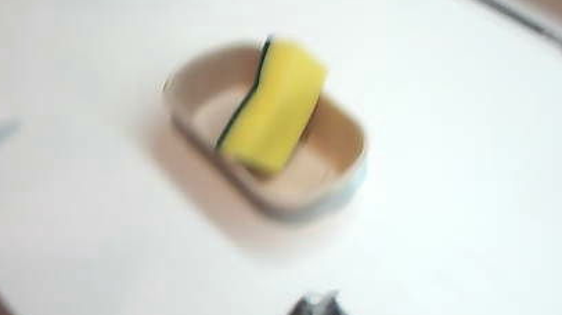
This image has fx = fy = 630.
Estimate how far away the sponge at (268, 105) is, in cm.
53.9
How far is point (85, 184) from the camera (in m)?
0.532
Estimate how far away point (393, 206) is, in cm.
54.0
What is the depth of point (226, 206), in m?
0.528
